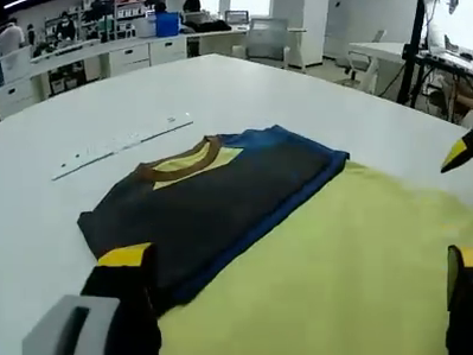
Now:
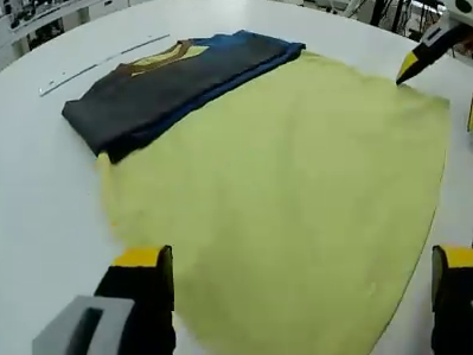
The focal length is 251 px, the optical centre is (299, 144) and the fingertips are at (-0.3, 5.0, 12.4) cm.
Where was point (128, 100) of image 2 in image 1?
[155, 228]
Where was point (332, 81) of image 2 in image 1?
[381, 205]
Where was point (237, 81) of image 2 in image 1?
[283, 211]
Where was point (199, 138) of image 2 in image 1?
[250, 300]
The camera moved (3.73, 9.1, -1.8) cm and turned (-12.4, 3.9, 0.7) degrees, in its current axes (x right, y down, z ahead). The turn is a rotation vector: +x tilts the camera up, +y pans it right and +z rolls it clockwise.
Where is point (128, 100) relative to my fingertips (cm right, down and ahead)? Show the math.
Same point in image 1: (155, 228)
Lens distortion: too large to triangulate
Estimated depth: about 24.1 cm
Right of the camera: about -20.0 cm
Down from the camera: about -5.1 cm
From the fingertips = (right, down, depth) - fingertips = (-20.0, -5.1, 24.1) - (-0.3, 5.0, 12.4) = (-19.7, -10.1, 11.7) cm
Would closing now pinch that exact spot? no
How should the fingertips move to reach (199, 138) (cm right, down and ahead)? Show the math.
Same point in image 1: (250, 300)
Lens distortion: too large to triangulate
Estimated depth: about 20.8 cm
Right of the camera: about -8.8 cm
Down from the camera: about -0.5 cm
From the fingertips = (right, down, depth) - fingertips = (-8.8, -0.5, 20.8) - (-0.3, 5.0, 12.4) = (-8.5, -5.5, 8.4) cm
Would closing now pinch that exact spot? no
